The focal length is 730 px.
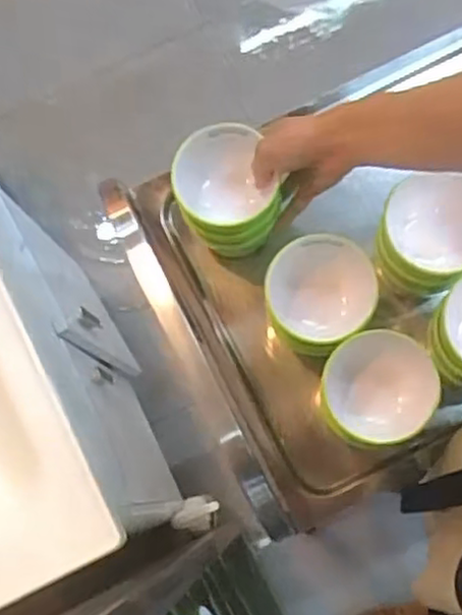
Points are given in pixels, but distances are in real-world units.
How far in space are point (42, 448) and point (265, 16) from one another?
58.86 inches

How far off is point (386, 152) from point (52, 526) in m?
0.532

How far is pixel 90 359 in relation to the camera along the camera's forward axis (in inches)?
45.62

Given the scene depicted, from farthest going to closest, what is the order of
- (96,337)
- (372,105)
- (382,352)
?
(96,337), (382,352), (372,105)

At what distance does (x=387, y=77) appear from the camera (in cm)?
91.8

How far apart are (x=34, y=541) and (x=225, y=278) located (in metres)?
0.376

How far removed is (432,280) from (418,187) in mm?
95

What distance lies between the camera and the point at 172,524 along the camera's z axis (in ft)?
4.176

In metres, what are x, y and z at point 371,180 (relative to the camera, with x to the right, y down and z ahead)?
(0.161, -0.142, 0.842)

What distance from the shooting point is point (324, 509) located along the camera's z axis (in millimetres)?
810

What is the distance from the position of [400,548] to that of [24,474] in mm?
920

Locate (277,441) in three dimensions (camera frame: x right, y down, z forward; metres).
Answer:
(0.053, 0.154, 0.819)

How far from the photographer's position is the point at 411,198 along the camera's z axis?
0.761 m

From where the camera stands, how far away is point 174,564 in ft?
4.169

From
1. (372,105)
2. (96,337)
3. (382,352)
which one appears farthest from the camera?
(96,337)

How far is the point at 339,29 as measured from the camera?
6.517 ft

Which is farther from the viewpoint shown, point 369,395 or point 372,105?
point 369,395

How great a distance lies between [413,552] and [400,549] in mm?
30

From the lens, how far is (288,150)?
0.747m

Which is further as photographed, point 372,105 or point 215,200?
point 215,200

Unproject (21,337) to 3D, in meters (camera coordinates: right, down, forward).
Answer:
(-0.239, 0.037, 0.849)

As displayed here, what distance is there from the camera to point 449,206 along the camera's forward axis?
758 millimetres
